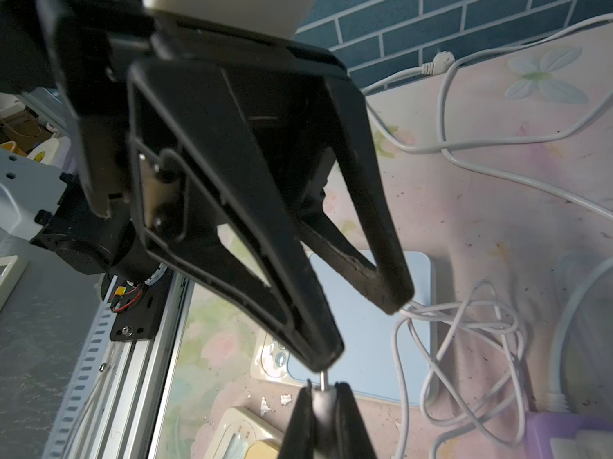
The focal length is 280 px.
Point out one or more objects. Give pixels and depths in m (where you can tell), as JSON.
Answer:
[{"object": "white plug", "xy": [322, 399], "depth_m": 0.082}, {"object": "loose cable", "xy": [470, 325]}]

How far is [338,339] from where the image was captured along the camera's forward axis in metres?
0.08

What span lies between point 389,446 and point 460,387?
7.6 cm

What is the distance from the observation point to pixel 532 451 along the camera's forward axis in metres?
0.19

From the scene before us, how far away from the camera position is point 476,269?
0.27 metres

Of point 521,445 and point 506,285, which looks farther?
point 506,285

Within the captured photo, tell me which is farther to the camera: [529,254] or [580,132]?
[580,132]

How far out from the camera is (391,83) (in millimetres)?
473

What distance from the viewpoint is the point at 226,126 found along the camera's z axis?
73 millimetres

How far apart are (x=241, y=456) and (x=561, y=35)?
25.48 inches

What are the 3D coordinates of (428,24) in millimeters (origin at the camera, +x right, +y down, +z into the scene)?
(188, -293, 426)

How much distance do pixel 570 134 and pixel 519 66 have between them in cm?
13.4

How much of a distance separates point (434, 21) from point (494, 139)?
216 mm

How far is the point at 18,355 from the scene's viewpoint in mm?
429

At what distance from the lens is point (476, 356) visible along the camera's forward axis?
23.4cm

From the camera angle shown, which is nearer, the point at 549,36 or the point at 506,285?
the point at 506,285

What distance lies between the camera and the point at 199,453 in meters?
0.27

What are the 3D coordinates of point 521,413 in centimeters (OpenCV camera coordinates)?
(17.0, 13.6, 20.6)
